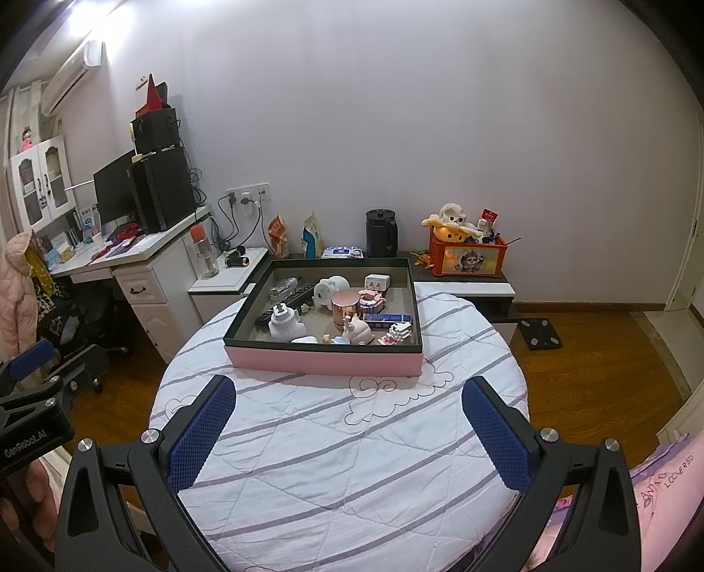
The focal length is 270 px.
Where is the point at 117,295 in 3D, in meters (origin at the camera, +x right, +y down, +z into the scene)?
(-1.971, -0.056, 1.705)

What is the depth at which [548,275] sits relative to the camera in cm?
128.0

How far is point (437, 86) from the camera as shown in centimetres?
83.3

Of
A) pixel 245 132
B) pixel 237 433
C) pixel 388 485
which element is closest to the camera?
pixel 388 485

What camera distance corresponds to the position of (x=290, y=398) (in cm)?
34.2

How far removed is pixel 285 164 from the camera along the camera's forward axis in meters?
1.125

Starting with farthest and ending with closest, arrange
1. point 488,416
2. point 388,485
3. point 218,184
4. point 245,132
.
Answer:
point 218,184
point 245,132
point 388,485
point 488,416

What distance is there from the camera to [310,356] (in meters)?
0.351

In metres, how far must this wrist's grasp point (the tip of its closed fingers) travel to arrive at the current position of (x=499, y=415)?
0.073

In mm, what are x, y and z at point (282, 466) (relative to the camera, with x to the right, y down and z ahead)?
(-73, 186, 260)

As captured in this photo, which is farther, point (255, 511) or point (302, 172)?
point (302, 172)

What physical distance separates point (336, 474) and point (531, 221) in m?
1.430

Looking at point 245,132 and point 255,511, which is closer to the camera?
point 255,511

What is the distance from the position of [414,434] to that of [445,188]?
1.131 m

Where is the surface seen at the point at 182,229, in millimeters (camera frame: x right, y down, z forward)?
(-767, -336, 1067)

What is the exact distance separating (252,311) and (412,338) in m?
0.271

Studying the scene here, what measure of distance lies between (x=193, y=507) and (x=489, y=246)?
119.9cm

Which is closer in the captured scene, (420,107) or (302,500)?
(302,500)

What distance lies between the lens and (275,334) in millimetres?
405

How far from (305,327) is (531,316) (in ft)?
5.006

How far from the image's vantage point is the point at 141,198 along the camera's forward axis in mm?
895

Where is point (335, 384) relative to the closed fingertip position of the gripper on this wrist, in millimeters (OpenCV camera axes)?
(-17, 76, 227)

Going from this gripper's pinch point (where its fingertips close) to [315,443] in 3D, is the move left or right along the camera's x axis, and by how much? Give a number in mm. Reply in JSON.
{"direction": "left", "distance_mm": 39}

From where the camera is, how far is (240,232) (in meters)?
1.343

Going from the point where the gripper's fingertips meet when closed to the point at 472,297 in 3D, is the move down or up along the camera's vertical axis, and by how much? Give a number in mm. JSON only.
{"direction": "up", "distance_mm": 54}

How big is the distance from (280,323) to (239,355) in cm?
7.9

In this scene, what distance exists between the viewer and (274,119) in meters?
0.992
